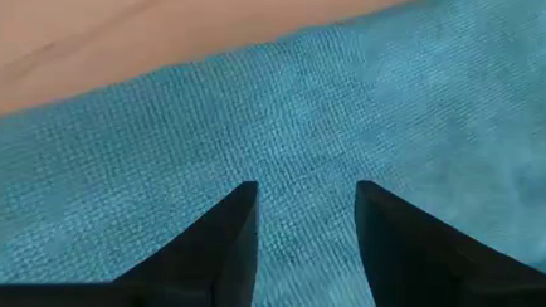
Along the camera's viewing axis, point <396, 49> is 17 cm out.
The picture puts point <316, 243> at a depth of 14 cm.
Compared with point <9, 240>, point <214, 57> is farther from the lens by 3 cm.
Seen from the camera, point <252, 23> lies at a depth of 15 cm.
Along the camera's viewing axis, point <359, 100> is 15 cm out.
Point <215, 252> sits 7 cm from the camera.
